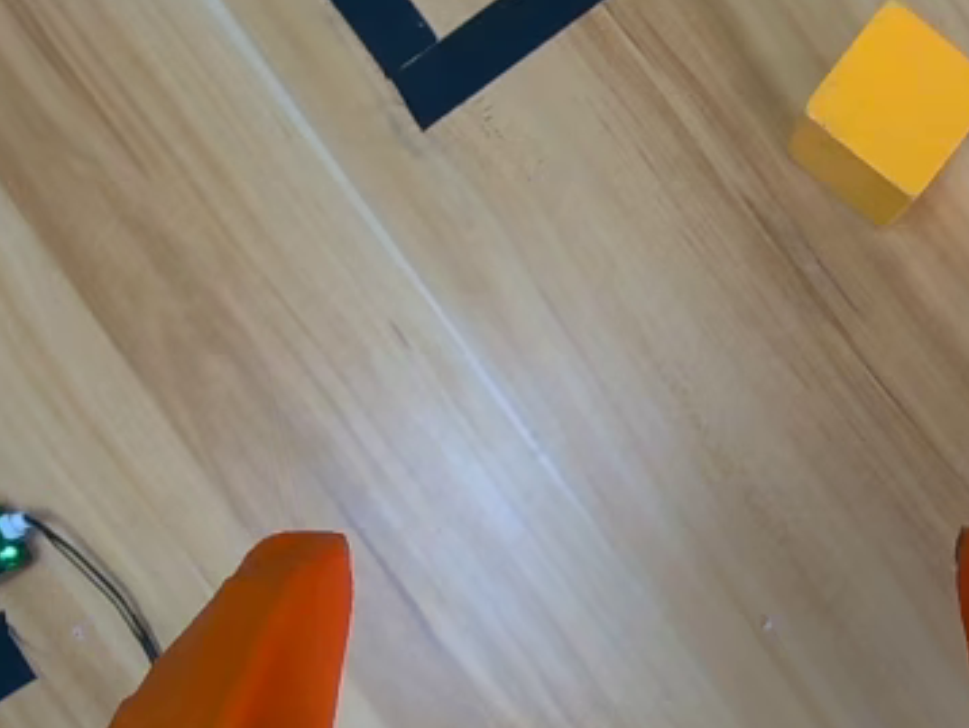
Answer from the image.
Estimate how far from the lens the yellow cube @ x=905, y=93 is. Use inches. 11.1 in.
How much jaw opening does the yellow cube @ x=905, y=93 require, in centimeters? 4.8 cm.
